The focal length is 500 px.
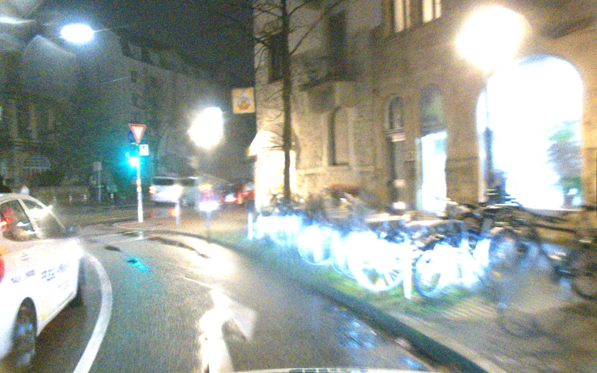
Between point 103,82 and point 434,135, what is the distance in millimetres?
59939

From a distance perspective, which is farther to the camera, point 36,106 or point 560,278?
point 36,106

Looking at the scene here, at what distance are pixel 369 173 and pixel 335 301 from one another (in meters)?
9.46

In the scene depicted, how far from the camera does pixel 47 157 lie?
47674 mm

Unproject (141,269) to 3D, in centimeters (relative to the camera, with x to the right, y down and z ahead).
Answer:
(-293, 148, 907)

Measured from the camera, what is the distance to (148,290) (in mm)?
7235

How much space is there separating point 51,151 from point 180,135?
978 inches

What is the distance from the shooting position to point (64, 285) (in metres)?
5.34

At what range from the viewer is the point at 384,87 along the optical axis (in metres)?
15.4

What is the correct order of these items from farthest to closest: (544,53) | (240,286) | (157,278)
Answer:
(544,53) → (157,278) → (240,286)

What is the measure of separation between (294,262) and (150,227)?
9759 millimetres

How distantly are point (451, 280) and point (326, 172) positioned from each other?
11885mm

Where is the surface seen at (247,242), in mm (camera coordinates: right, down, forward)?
(-1323, 1351, 11976)

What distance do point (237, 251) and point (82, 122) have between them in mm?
41290

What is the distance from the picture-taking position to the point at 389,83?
15.3 meters

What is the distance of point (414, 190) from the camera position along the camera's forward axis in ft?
46.8

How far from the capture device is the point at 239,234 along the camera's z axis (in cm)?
1357

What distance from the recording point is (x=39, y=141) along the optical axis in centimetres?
4702

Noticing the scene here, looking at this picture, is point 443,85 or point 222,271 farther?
point 443,85

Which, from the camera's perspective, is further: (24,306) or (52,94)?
(52,94)

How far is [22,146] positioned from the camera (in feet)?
148

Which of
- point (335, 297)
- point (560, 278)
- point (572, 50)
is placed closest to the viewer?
point (560, 278)

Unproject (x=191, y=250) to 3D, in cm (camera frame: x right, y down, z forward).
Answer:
(-259, 147, 1158)
